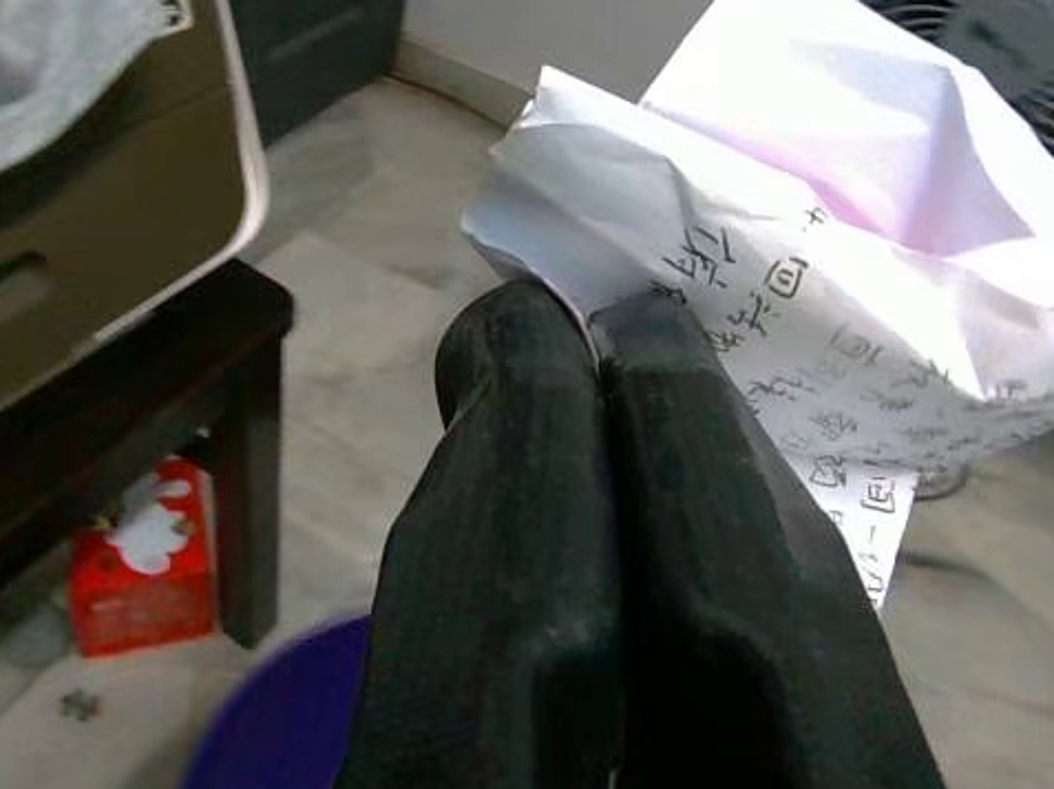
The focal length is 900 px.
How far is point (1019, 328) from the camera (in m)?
0.095
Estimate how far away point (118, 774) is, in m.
0.740
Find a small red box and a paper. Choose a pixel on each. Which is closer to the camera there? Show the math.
Small red box: at (140, 582), depth ≈ 74.1 cm
Paper: at (915, 295), depth ≈ 9.5 cm
Depths: 9.5 < 74.1
Answer: paper
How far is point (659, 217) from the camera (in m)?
0.093
